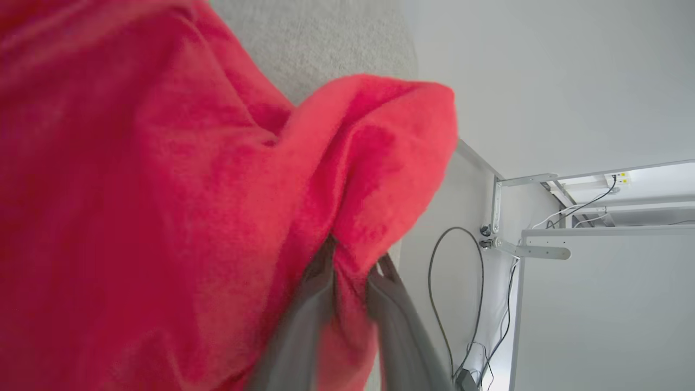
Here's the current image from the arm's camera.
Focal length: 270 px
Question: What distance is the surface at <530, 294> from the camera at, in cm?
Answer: The camera is 91 cm from the surface at <530, 294>.

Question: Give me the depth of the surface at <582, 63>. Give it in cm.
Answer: About 50 cm.

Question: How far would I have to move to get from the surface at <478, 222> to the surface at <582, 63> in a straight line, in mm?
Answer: Best guess: 554 mm.

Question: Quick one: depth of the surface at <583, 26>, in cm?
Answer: Depth: 44 cm.

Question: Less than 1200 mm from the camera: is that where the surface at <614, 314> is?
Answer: Yes.

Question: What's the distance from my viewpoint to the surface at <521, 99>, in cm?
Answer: I'd say 62 cm.

